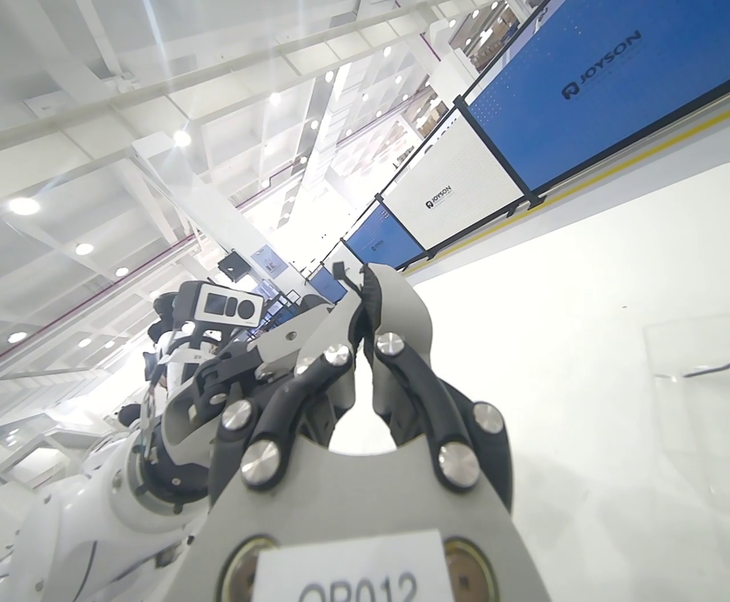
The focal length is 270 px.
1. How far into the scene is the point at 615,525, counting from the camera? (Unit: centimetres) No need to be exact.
Roughly 15 cm
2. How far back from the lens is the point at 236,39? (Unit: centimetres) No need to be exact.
Roughly 492 cm
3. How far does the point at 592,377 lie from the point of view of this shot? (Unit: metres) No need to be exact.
Roughly 0.22 m
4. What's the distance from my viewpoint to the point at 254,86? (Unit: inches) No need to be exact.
Roughly 202 in
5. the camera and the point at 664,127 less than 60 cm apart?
No
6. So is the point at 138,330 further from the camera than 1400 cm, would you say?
No
